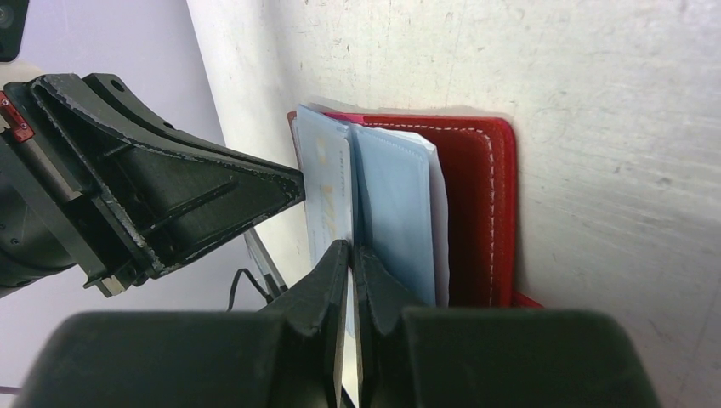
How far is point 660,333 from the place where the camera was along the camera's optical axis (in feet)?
0.198

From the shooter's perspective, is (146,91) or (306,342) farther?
(146,91)

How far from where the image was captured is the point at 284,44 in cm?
19.3

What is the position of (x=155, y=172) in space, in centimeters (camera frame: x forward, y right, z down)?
(17.6, -9.7, -1.5)

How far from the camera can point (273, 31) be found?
201 millimetres

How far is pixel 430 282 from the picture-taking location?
100mm

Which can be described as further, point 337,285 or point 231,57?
point 231,57

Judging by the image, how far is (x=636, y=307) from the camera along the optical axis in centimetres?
6.3

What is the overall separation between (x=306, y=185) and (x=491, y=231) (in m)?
0.116

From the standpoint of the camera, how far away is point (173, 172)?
17.7 centimetres

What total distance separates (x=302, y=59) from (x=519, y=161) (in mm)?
130

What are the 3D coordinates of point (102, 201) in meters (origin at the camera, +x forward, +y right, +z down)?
(0.165, -0.115, -0.001)

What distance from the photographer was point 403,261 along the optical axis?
0.114 metres

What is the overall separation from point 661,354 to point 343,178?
0.330 feet

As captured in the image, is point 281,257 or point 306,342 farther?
point 281,257

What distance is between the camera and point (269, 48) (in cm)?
21.9

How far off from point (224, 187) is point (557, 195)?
0.155 meters
